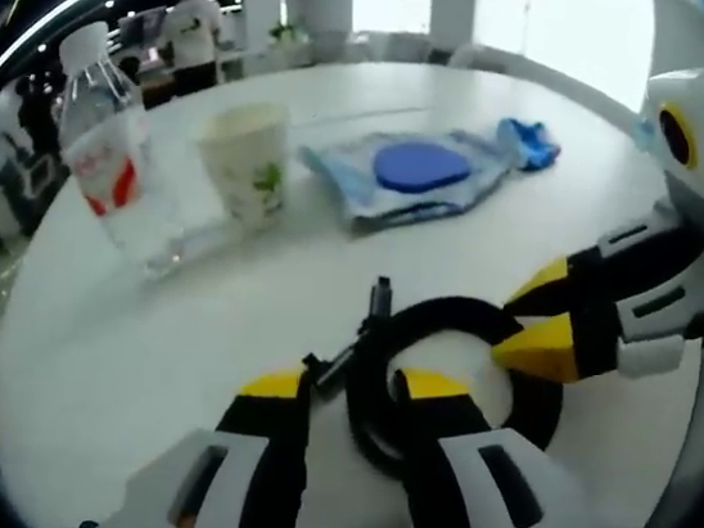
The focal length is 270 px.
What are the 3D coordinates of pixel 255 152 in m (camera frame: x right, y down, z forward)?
(-0.057, -0.066, 0.144)

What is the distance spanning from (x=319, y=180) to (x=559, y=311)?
21.5cm

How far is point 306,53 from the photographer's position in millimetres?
2247

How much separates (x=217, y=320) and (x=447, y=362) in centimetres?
12.9

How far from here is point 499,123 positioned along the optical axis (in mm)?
276

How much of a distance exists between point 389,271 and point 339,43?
9.617ft

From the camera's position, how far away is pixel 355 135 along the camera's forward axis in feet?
1.015

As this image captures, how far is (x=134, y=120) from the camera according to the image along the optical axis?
0.101m

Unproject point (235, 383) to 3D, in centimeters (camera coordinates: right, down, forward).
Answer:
(-5.8, 6.1, 12.0)

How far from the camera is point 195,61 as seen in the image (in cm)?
149.4

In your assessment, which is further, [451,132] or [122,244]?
[451,132]

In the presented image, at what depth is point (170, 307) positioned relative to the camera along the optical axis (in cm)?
14.7

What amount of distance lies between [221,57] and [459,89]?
8.214ft

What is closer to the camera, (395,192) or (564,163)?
(395,192)

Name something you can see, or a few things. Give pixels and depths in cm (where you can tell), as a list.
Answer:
- clear water bottle (109, 159)
- paper cup (247, 159): 14.5 cm
- white table (121, 365)
- crumpled blue wrapper (526, 141): 29.9 cm
- flat plastic packet (410, 179): 22.1 cm

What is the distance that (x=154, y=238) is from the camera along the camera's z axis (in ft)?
0.476

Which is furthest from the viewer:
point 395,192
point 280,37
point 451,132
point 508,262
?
point 280,37

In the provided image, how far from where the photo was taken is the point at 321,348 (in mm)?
135
